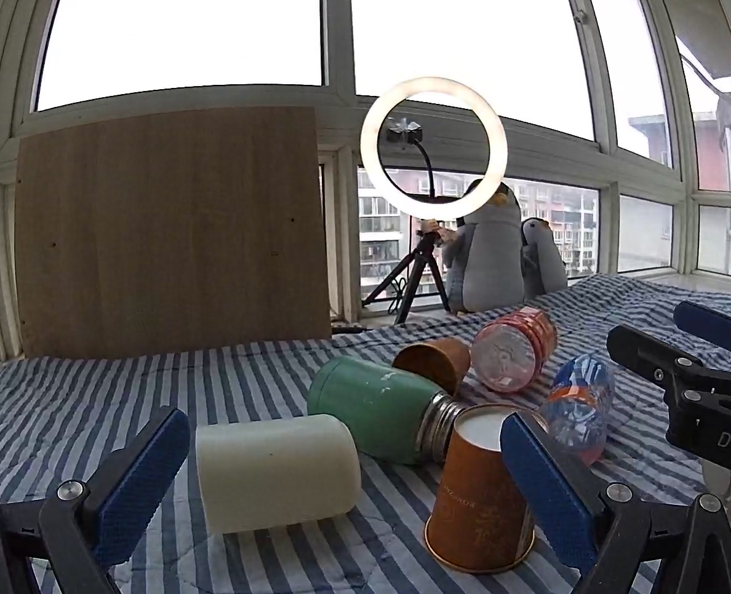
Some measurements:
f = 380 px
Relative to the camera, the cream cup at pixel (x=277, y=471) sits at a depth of 20 cm.
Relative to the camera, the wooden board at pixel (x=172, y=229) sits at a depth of 53 cm.
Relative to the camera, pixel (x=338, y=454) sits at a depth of 21 cm.
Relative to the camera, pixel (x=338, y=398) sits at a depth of 30 cm.
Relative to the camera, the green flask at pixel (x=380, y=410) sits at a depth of 28 cm.
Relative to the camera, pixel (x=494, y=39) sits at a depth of 81 cm.
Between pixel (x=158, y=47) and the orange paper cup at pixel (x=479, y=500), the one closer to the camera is the orange paper cup at pixel (x=479, y=500).
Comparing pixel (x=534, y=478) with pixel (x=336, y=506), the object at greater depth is pixel (x=336, y=506).
